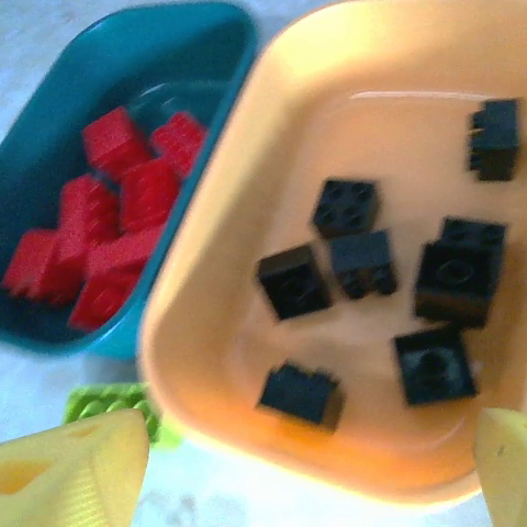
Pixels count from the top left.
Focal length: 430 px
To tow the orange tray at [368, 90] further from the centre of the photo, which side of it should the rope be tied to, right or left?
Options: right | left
right
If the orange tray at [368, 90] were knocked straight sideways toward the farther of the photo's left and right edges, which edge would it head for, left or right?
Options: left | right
left
